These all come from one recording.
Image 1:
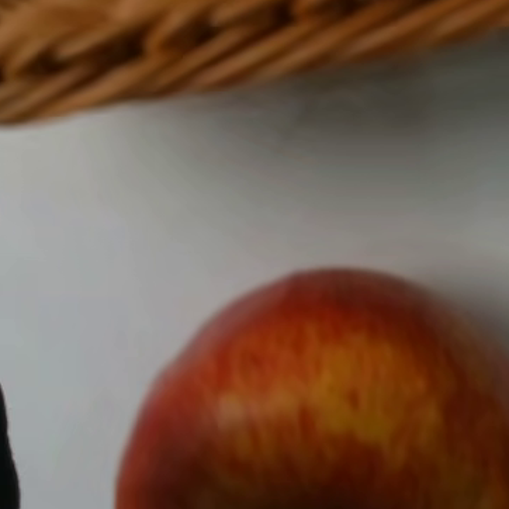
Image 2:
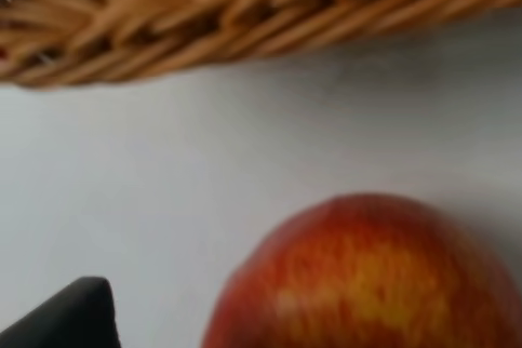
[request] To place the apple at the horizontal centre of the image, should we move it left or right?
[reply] left
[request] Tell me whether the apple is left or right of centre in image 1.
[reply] right
